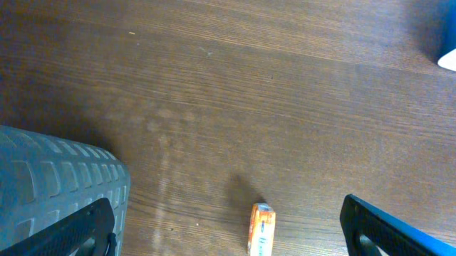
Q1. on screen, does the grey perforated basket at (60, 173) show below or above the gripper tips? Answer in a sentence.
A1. In the camera image, the grey perforated basket at (60, 173) is above the gripper tips.

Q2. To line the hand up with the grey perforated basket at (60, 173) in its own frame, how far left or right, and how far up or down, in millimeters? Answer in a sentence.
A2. The alignment correction needed for the grey perforated basket at (60, 173) in the tool frame is 119 mm to the left and 29 mm down.

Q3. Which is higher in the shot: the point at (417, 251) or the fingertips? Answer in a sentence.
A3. In the shot, the fingertips appear higher than the point at (417, 251).

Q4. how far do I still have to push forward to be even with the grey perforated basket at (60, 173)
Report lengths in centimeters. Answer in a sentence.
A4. Projected onto the approach axis, the distance from the fingertips to the grey perforated basket at (60, 173) comes to 6.2 cm.

